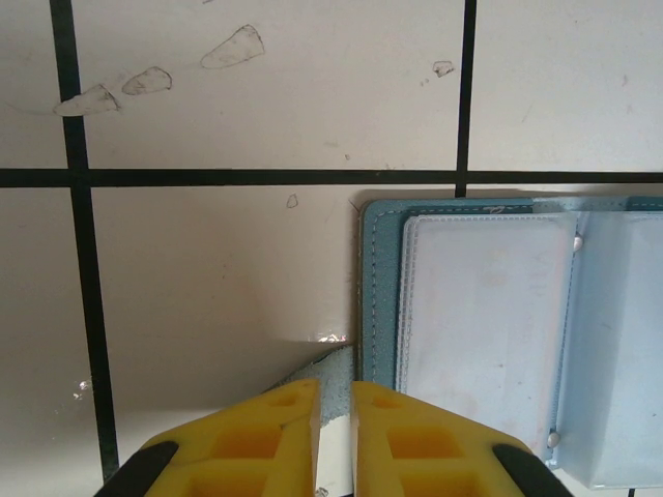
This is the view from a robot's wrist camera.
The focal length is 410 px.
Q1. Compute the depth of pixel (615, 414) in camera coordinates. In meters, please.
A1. Approx. 0.140 meters

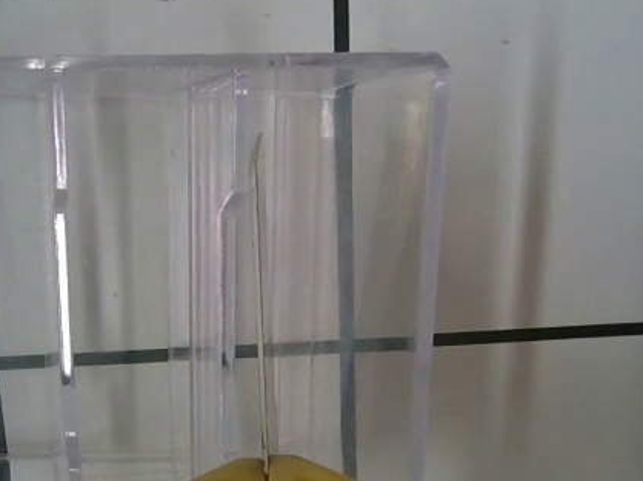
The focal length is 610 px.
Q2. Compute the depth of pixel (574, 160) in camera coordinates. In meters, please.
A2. Approx. 0.176 meters

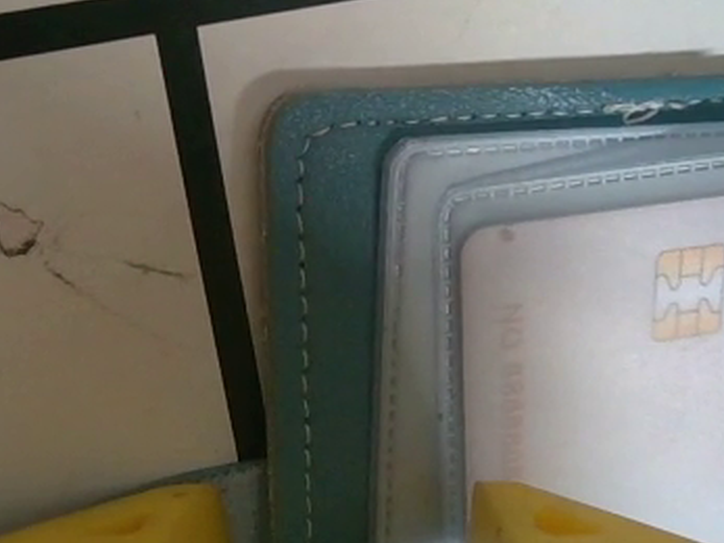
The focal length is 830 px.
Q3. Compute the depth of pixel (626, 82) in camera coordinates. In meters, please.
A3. Approx. 0.094 meters

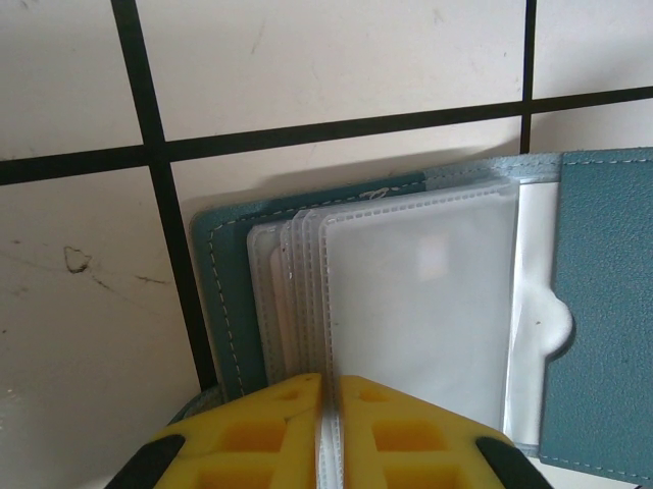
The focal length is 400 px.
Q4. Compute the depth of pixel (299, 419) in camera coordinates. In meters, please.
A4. Approx. 0.069 meters

